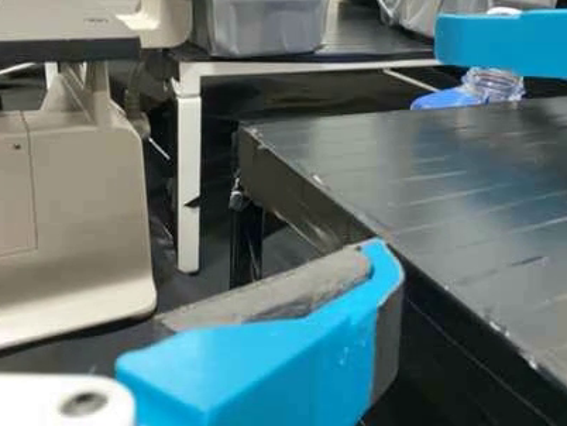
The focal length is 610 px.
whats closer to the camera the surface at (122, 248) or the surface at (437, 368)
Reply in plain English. The nearer one is the surface at (437, 368).
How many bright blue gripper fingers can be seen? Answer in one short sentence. There are two bright blue gripper fingers in view.
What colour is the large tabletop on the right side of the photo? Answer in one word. Black
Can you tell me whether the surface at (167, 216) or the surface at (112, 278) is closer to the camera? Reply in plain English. Pretty sure it's the surface at (112, 278).
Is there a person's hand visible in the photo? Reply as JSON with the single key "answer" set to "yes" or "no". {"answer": "no"}
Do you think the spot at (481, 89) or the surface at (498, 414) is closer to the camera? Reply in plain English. Going with the surface at (498, 414).
